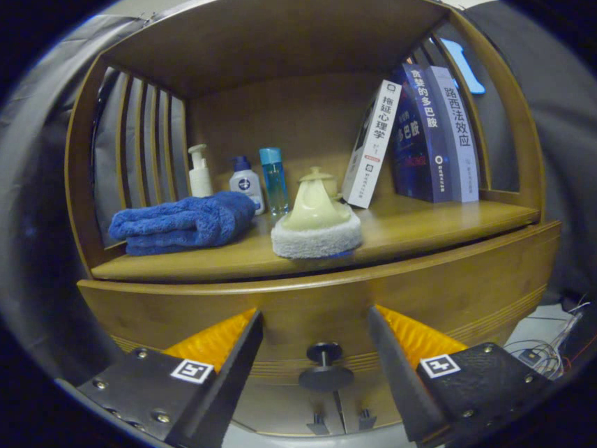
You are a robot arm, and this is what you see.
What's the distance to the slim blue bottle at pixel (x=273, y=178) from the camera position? That's 42.4 cm.
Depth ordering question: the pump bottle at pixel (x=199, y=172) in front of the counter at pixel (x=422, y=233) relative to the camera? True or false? false
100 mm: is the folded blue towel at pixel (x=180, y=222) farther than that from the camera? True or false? true
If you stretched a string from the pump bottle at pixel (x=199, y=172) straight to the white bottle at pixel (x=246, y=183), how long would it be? Straight line: 10.5 cm.
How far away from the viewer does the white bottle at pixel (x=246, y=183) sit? The depth is 44.0 cm.
